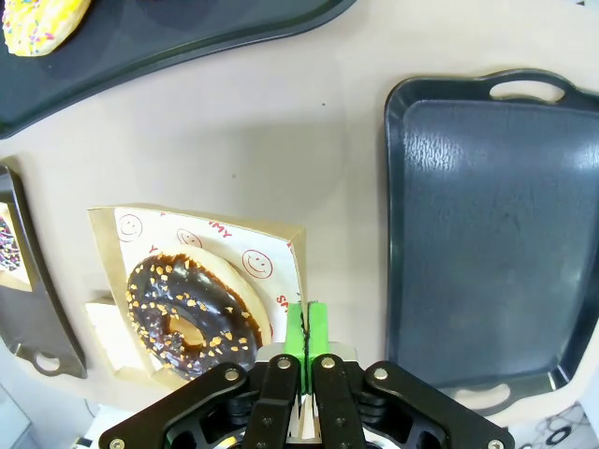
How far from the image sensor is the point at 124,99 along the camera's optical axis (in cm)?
31.3

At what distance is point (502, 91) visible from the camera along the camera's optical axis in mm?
255

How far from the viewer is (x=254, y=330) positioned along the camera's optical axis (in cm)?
14.2

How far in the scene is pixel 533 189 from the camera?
28.5 cm

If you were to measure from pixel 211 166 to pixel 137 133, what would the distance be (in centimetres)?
9.5

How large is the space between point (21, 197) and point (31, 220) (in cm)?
3.8

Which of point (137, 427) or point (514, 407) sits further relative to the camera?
point (514, 407)

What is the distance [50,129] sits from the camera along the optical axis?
1.102 feet

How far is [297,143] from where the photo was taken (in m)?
0.31

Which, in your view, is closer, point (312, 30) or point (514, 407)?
point (312, 30)

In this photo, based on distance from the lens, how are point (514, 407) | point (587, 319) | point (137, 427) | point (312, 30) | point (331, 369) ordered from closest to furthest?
1. point (137, 427)
2. point (331, 369)
3. point (312, 30)
4. point (587, 319)
5. point (514, 407)

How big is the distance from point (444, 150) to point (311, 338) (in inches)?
9.46

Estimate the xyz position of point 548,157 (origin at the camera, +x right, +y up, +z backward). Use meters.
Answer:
(0.250, 0.075, -0.271)

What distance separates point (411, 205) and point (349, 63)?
0.14 metres

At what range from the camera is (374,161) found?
30.5cm

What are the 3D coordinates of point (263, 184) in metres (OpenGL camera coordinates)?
(-0.036, 0.047, -0.328)

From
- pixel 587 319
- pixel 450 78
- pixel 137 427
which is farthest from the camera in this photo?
pixel 587 319

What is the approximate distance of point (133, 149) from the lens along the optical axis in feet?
1.09

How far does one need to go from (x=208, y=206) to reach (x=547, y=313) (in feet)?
1.39

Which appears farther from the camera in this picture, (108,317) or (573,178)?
(108,317)

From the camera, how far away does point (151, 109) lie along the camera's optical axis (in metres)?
0.31

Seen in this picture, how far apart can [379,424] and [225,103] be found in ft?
0.97

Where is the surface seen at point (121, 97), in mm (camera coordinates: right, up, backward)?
(-194, 146, -312)
